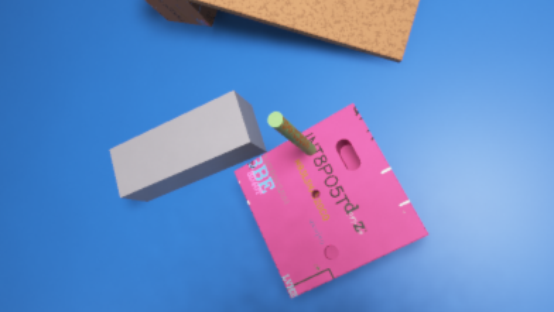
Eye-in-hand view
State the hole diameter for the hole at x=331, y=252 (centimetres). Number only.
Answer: 0.7
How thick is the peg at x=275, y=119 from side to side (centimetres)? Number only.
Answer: 0.6
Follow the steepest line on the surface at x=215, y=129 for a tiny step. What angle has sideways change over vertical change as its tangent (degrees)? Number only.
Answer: 90
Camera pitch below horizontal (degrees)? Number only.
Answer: 69
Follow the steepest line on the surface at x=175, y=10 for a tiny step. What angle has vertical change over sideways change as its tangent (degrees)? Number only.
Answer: 90
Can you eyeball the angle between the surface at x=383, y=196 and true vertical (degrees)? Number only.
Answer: 90
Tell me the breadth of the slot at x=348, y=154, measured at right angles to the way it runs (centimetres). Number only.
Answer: 0.8
